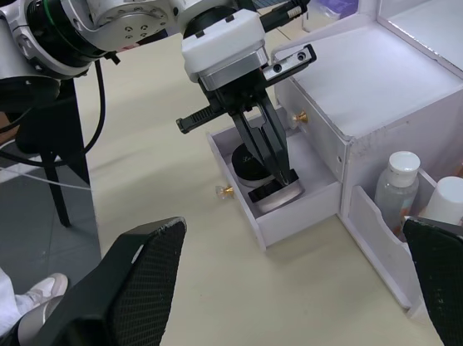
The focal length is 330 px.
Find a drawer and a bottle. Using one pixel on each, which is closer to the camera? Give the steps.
Drawer: pixel (318, 203), depth: about 32.1 cm
Bottle: pixel (397, 182), depth: about 26.1 cm
Comparison: 26.1 < 32.1
Answer: bottle
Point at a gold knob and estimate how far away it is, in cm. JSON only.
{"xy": [302, 118], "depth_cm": 31.6}
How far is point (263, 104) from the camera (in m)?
0.275
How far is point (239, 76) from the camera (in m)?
0.230
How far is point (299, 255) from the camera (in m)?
0.332
